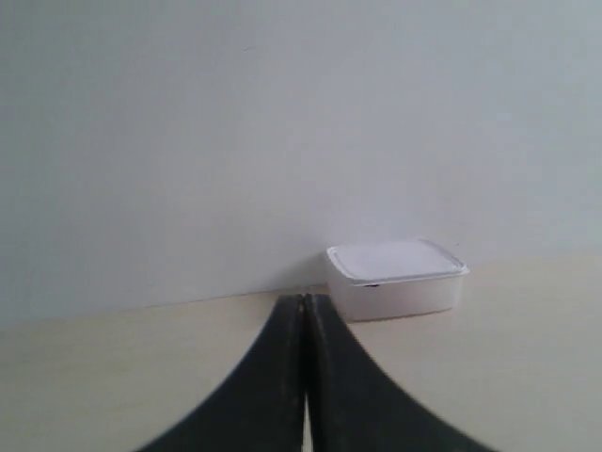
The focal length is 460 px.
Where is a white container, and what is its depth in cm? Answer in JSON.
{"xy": [402, 278], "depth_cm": 62.6}
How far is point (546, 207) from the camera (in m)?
0.813
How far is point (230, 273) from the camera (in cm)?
70.0
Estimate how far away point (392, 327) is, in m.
0.620
